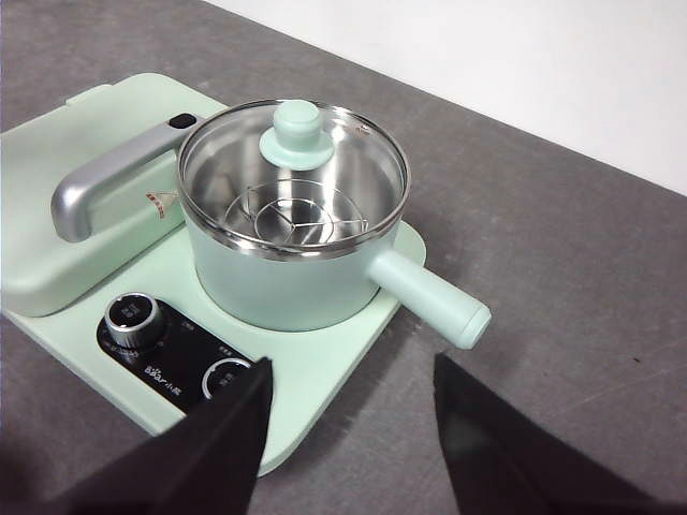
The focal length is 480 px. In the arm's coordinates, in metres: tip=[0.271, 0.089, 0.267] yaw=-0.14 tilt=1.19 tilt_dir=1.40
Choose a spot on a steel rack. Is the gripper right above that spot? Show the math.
Steel rack: at (296, 216)
Spot straight below the gripper: below the image
Error right in the image ≈ -0.033 m
Error up in the image ≈ 0.226 m
Image right, in the arm's axes = (cos(yaw), sin(yaw)) = (cos(-0.14), sin(-0.14)) = (0.990, -0.140)
Image up, in the arm's axes = (-sin(yaw), cos(yaw)) = (0.140, 0.990)
Move = error right × image right + error up × image up = -0.033 × (0.990, -0.140) + 0.226 × (0.140, 0.990) = (-0.001, 0.228) m
Goal = tip + move = (0.271, 0.089) + (-0.001, 0.228) = (0.270, 0.317) m
Length of the move = √((-0.001)² + 0.228²) = 0.228 m
Lined up (within 0.02 m)? 0.228 ≥ 0.02, so no
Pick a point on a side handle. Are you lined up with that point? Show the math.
Side handle: at (428, 296)
Spot straight below the gripper: below the image
Error right in the image ≈ 0.057 m
Error up in the image ≈ 0.137 m
Image right, in the arm's axes = (cos(yaw), sin(yaw)) = (cos(-0.14), sin(-0.14)) = (0.990, -0.140)
Image up, in the arm's axes = (-sin(yaw), cos(yaw)) = (0.140, 0.990)
Move = error right × image right + error up × image up = 0.057 × (0.990, -0.140) + 0.137 × (0.140, 0.990) = (0.076, 0.128) m
Goal = tip + move = (0.271, 0.089) + (0.076, 0.128) = (0.347, 0.217) m
Length of the move = √(0.076² + 0.128²) = 0.149 m
Lined up (within 0.02 m)? 0.149 ≥ 0.02, so no
